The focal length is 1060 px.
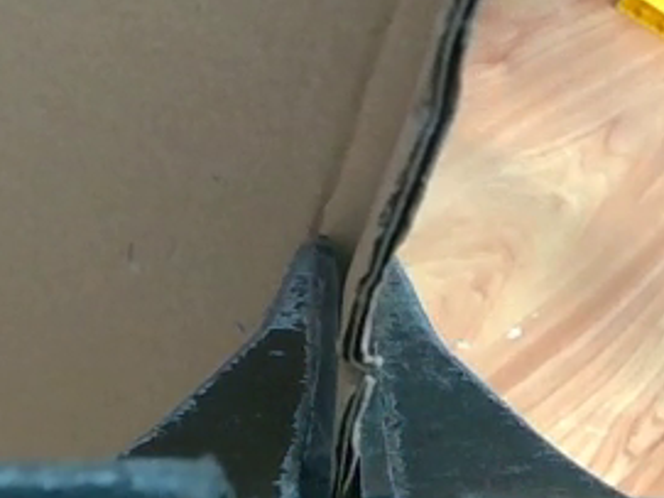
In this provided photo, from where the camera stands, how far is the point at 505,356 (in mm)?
421

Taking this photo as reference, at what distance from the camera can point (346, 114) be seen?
12.3 cm

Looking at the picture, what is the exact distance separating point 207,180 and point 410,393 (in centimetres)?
5.8

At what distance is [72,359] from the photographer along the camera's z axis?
0.622ft

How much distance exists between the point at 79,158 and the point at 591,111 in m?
0.426

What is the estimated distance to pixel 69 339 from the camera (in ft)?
0.611

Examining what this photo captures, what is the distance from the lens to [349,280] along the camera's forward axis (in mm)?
127

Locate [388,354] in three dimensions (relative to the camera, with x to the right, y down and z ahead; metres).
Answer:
(0.006, 0.010, 0.104)

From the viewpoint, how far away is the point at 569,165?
1.660 ft

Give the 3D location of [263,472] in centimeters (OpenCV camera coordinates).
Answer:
(-0.5, 1.6, 7.7)

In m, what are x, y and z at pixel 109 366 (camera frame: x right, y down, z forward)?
(-0.038, 0.020, 0.184)

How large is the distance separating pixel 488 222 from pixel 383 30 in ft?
1.162

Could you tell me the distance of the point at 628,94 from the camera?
562 millimetres

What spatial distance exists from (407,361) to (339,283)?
26 mm

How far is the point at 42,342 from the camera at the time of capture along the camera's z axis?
19.1cm

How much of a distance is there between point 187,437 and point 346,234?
2.07 inches

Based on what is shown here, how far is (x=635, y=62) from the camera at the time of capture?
58.3 centimetres
